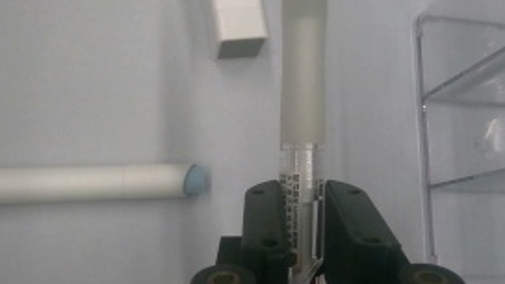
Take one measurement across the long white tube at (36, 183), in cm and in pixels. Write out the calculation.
Actual size: about 1.1 cm
Endpoints: (36, 168), (37, 202)
Apparent size = sqrt((37 - 36)^2 + (202 - 168)^2) = 34 px
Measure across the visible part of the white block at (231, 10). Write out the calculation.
Actual size: about 1.7 cm
Endpoints: (215, 13), (261, 7)
Apparent size = sqrt((261 - 215)^2 + (13 - 7)^2) = 46 px
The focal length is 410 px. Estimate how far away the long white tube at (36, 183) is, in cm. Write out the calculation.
Depth = focal length * actual size / apparent size = 410 * 1.1 / 34 = 13.3 cm
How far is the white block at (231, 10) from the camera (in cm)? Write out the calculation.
Depth = focal length * actual size / apparent size = 410 * 1.7 / 46 = 15.2 cm
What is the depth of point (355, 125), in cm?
17.6
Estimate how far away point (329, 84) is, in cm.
17.5
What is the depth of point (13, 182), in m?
0.134
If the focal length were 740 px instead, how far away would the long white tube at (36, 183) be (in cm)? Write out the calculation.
Depth = focal length * actual size / apparent size = 740 * 1.1 / 34 = 23.9 cm
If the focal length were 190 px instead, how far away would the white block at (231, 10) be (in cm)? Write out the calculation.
Depth = focal length * actual size / apparent size = 190 * 1.7 / 46 = 7.0 cm
